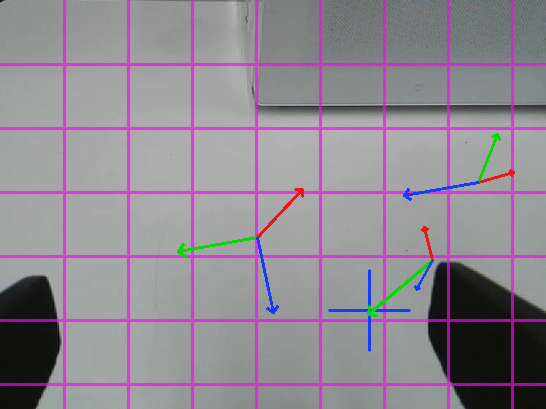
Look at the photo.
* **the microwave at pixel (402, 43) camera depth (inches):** 18.5
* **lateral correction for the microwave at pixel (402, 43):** right
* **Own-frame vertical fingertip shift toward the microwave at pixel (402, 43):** up
